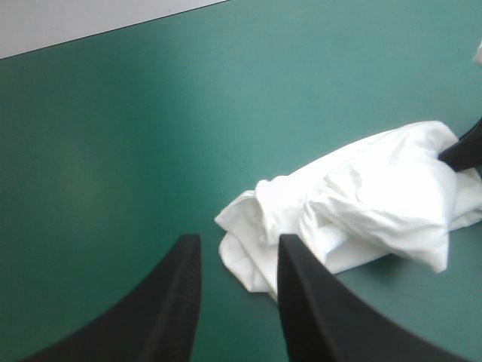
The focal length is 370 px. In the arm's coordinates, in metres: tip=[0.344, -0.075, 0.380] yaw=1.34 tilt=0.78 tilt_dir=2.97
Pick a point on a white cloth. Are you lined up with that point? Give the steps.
White cloth: at (380, 196)
Going straight down, the gripper lands at: (261, 306)
Gap right in the image ≈ 0.103 m
Gap up in the image ≈ 0.074 m
Image right, in the arm's axes = (cos(yaw), sin(yaw)) = (cos(1.34), sin(1.34)) = (0.229, 0.973)
Image up, in the arm's axes = (-sin(yaw), cos(yaw)) = (-0.973, 0.229)
Move = gap right × image right + gap up × image up = 0.103 × (0.229, 0.973) + 0.074 × (-0.973, 0.229) = (-0.048, 0.117) m
Goal = tip + move = (0.344, -0.075) + (-0.048, 0.117) = (0.296, 0.042) m
Length of the move = √((-0.048)² + 0.117²) = 0.126 m
Lined up (within 0.02 m)? 0.126 ≥ 0.02, so no
